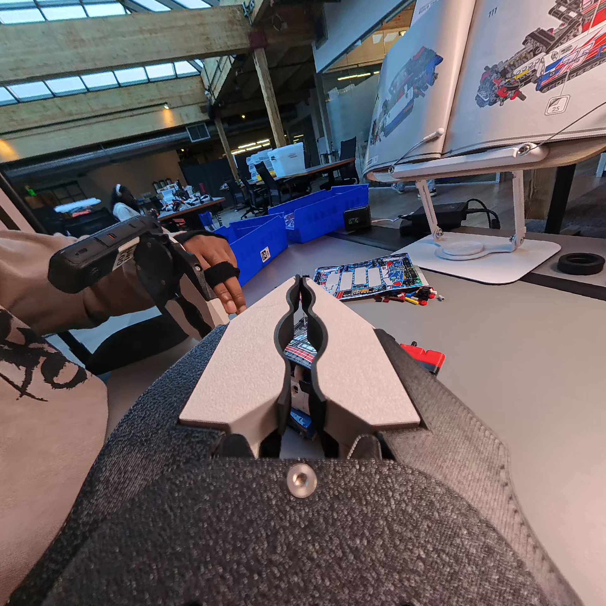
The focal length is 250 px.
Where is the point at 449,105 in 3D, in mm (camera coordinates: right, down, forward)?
(205, -276, 355)

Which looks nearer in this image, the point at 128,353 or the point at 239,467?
the point at 239,467

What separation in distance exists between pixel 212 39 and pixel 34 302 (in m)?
6.199

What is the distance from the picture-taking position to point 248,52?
489.0 centimetres

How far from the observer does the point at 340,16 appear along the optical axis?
14.225 feet

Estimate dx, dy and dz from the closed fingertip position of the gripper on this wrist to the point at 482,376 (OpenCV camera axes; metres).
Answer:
(0.170, 0.084, 0.089)

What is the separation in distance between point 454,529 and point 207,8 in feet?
22.017

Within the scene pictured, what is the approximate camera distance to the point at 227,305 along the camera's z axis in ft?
0.979

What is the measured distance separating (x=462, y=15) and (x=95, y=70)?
591.7cm

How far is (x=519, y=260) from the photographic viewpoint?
1.288 feet

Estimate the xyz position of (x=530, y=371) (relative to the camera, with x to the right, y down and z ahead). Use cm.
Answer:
(20.9, 6.3, 23.4)

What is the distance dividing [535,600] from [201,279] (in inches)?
10.98

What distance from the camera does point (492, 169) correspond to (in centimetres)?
33.2

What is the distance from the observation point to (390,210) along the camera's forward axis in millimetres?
3379

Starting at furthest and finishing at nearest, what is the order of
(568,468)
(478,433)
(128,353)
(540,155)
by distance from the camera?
1. (128,353)
2. (540,155)
3. (568,468)
4. (478,433)

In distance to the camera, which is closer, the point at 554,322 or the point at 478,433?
the point at 478,433

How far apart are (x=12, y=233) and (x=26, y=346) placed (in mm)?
194

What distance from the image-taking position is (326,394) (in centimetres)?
7.1

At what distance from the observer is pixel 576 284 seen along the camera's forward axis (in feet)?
1.042

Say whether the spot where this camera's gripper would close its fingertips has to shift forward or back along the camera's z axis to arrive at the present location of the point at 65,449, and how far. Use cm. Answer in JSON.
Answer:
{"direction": "forward", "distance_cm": 10.9}

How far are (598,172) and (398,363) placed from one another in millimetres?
4074

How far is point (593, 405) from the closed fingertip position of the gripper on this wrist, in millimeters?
247

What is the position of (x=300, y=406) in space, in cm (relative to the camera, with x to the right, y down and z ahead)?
(-0.2, 9.3, 23.0)

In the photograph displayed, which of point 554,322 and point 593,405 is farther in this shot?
point 554,322

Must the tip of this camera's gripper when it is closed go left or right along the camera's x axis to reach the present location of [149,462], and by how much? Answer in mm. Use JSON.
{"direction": "left", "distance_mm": 34}

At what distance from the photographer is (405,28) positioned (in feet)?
12.640

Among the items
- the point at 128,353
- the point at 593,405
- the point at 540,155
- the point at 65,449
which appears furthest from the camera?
the point at 128,353
